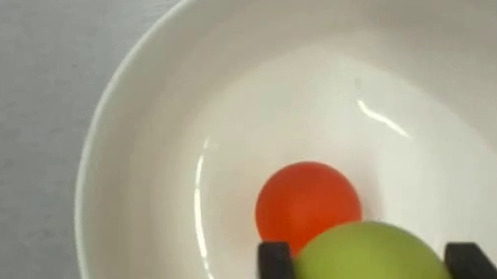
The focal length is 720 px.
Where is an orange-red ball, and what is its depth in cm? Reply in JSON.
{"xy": [309, 199], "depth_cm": 26.1}
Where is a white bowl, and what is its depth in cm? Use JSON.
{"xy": [366, 57], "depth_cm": 27.1}
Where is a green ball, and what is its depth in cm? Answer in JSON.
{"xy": [370, 273], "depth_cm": 15.5}
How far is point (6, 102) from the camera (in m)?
0.332
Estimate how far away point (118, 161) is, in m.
0.252
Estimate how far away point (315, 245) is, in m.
0.167
